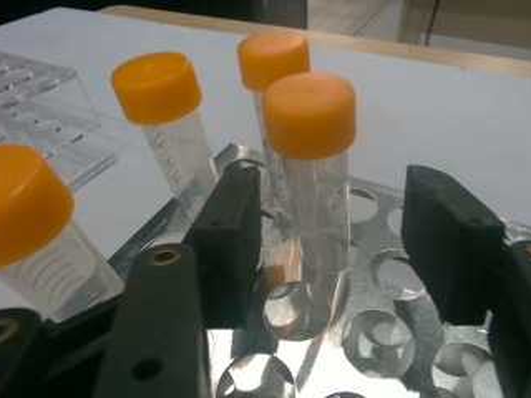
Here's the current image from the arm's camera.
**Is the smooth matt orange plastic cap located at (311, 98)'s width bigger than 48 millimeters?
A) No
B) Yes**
A

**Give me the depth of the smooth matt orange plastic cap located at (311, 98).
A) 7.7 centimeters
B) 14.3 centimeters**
A

